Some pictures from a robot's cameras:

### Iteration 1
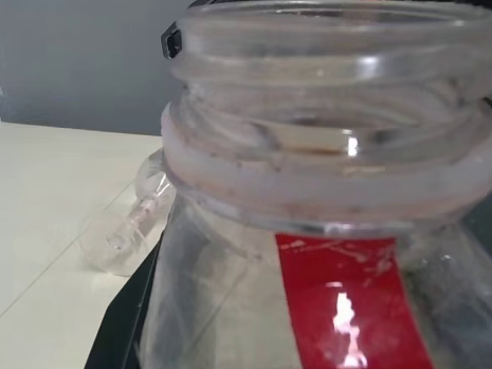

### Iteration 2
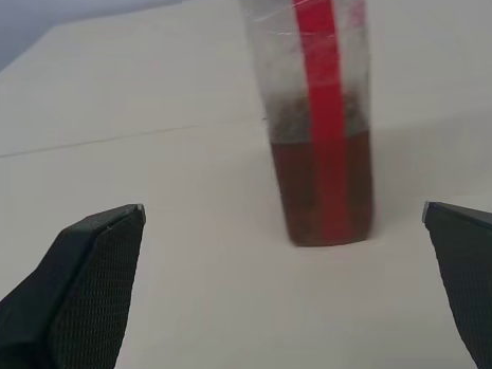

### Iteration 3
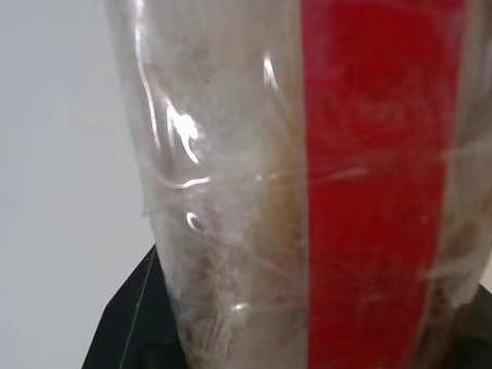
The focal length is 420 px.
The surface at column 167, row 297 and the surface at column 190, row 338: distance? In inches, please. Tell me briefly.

That's roughly 0.3 in.

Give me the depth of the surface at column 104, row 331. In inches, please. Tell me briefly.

Close to 2.5 in.

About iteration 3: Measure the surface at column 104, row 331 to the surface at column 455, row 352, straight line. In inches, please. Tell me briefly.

Roughly 2.2 in.

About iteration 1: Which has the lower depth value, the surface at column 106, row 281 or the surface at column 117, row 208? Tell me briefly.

the surface at column 106, row 281

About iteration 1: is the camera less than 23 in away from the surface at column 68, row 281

yes

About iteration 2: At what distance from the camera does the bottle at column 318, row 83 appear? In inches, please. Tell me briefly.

The camera is 6.1 in from the bottle at column 318, row 83.

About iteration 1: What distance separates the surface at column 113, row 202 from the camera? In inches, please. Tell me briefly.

18.4 in.

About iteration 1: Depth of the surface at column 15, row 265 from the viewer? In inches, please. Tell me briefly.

Looks like 14.8 in.

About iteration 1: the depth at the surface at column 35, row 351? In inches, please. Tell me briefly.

11.6 in.

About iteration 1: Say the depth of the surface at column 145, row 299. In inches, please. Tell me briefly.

I'd estimate 2.8 in.

